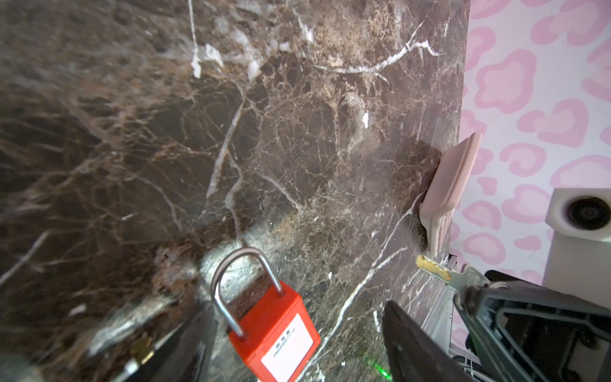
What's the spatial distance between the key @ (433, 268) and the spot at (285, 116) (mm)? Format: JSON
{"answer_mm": 115}
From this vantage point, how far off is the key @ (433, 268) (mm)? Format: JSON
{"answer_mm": 120}
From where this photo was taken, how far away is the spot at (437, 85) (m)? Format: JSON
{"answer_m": 0.268}
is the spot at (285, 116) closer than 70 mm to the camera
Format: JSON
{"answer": false}
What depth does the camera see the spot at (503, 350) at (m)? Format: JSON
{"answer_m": 0.116}
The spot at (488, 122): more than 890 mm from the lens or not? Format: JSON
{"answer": false}
